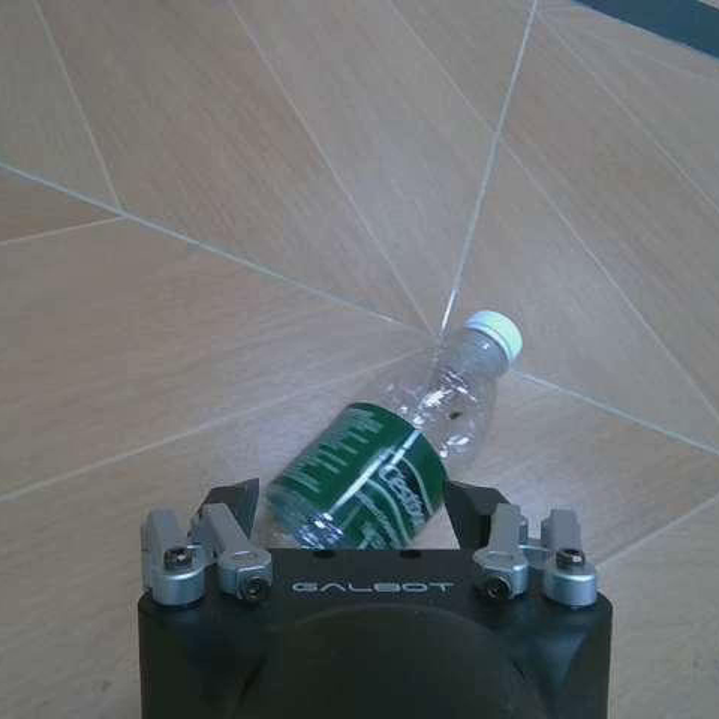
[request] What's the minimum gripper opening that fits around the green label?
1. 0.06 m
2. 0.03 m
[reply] 1.
